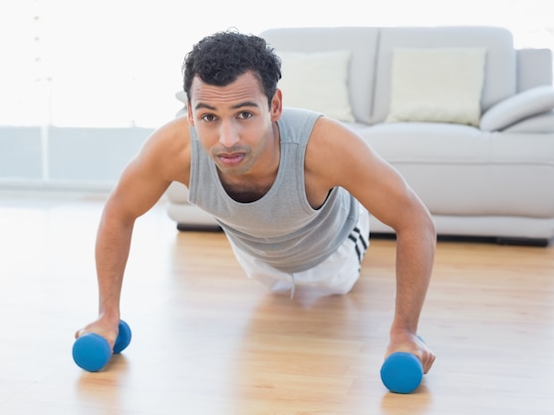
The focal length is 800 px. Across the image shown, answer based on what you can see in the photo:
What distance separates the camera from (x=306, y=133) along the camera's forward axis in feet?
6.42

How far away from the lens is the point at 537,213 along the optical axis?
3536 mm

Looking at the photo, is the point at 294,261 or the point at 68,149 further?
the point at 68,149

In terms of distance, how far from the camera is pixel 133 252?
3.43 meters

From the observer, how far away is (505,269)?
315 centimetres

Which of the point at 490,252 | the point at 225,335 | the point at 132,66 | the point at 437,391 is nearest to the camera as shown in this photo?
the point at 437,391

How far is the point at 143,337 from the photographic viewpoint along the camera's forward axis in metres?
2.25

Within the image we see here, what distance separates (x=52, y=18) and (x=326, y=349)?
3815 millimetres

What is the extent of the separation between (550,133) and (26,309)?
236 cm

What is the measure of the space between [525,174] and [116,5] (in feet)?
9.46

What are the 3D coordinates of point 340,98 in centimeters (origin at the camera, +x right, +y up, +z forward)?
(33, 58, 423)

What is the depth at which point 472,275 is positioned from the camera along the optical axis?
3047 millimetres

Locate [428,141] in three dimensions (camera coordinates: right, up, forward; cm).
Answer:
(68, 29, 360)

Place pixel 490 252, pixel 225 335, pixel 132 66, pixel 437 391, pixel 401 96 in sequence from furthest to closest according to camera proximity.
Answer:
1. pixel 132 66
2. pixel 401 96
3. pixel 490 252
4. pixel 225 335
5. pixel 437 391

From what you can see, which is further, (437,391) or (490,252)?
(490,252)

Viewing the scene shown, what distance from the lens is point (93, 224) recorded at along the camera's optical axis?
409cm

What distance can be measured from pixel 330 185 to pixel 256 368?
1.62 feet

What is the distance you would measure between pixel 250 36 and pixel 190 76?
169 millimetres

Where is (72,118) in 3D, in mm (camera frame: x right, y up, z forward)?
(-1354, 586, 5299)

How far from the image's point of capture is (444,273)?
3.08 metres

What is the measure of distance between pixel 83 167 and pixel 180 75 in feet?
2.94

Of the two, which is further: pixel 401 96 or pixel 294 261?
pixel 401 96

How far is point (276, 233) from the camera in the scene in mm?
2188
